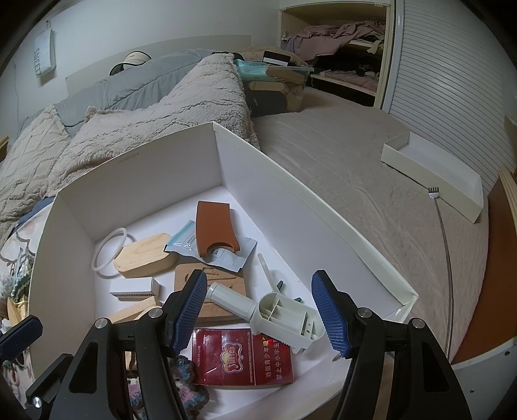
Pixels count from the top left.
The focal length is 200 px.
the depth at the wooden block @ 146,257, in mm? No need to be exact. 212
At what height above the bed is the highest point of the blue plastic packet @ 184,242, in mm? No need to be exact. 51
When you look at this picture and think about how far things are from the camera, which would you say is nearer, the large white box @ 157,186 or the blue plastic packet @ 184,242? blue plastic packet
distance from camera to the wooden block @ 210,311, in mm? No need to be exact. 171
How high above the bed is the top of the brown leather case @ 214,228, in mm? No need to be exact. 58
